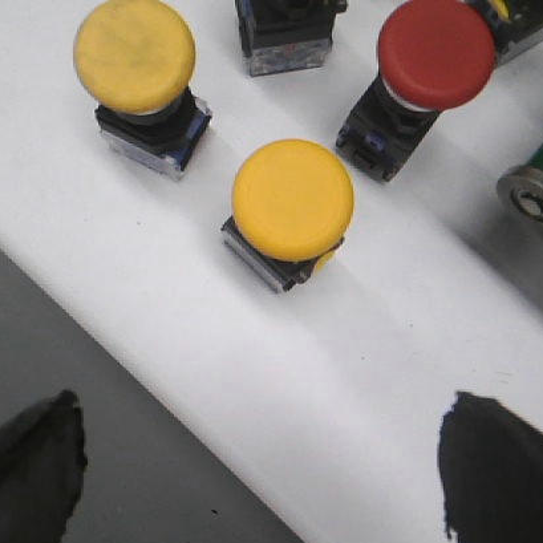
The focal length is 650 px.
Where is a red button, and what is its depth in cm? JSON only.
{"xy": [437, 43], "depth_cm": 21.1}
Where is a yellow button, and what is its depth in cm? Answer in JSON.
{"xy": [136, 52], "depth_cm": 20.5}
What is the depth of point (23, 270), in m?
0.277
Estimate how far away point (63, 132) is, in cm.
27.7
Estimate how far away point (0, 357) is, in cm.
91.4
